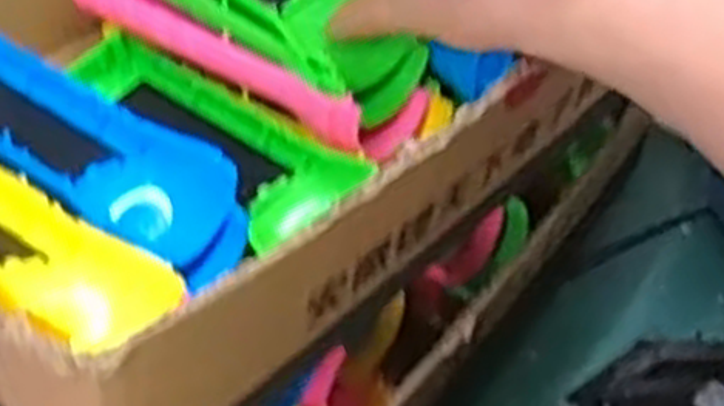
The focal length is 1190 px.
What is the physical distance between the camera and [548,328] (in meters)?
0.58

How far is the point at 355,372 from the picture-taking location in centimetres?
49.6

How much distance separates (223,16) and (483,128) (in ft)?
0.40

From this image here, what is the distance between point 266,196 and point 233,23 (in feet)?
0.22

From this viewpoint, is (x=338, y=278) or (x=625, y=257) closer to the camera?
(x=338, y=278)

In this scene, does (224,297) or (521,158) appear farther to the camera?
(521,158)

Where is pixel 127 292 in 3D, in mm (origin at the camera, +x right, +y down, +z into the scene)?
(-71, 27, 357)

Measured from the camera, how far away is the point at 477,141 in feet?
1.26

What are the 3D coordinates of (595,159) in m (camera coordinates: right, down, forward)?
(0.109, -0.020, 0.563)

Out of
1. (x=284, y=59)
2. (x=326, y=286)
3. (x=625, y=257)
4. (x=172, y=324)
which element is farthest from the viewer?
(x=625, y=257)

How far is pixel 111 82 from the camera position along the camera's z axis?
49.0cm

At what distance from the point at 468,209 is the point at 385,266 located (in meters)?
0.05

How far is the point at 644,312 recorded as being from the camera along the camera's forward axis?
0.61 meters

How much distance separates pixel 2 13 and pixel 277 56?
0.13 metres

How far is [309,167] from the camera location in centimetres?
43.1

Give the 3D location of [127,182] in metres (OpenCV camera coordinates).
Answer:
(-0.082, -0.007, 0.411)

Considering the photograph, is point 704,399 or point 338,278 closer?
point 338,278

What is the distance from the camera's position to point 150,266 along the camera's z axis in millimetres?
359

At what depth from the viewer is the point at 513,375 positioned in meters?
0.56

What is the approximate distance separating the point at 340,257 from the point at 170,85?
15.4 centimetres

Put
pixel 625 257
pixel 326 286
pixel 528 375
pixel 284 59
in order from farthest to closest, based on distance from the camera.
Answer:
pixel 625 257 → pixel 528 375 → pixel 284 59 → pixel 326 286

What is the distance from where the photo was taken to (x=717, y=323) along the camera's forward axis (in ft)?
1.95

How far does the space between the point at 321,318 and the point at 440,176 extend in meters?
0.06
